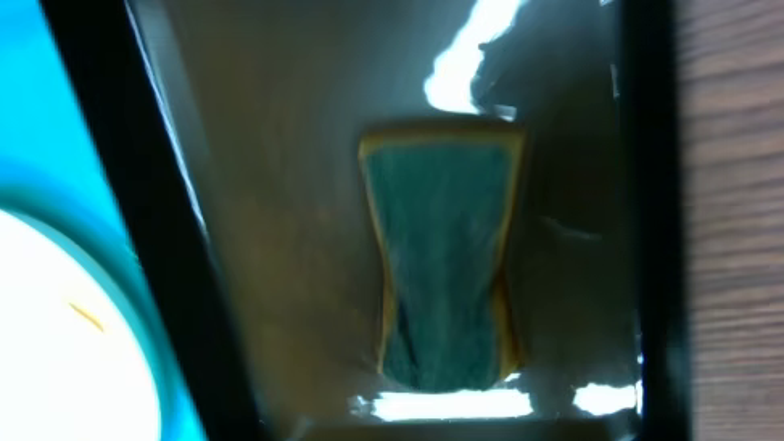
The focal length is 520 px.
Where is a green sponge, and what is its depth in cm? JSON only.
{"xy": [441, 168], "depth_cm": 17.1}
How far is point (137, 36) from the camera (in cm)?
21.0
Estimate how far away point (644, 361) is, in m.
0.202
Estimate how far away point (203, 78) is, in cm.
21.1
